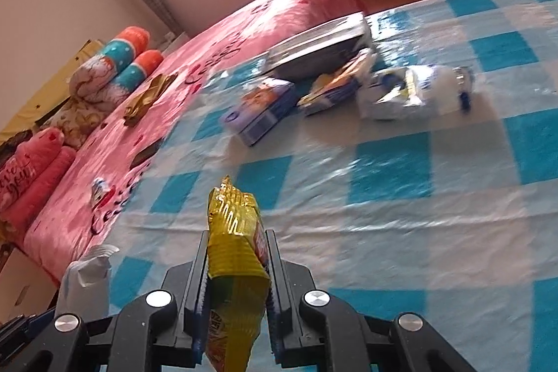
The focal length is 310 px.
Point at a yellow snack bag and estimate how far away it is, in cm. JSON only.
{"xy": [236, 243], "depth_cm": 9.3}
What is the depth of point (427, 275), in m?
0.125
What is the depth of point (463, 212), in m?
0.132
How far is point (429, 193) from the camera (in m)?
0.154
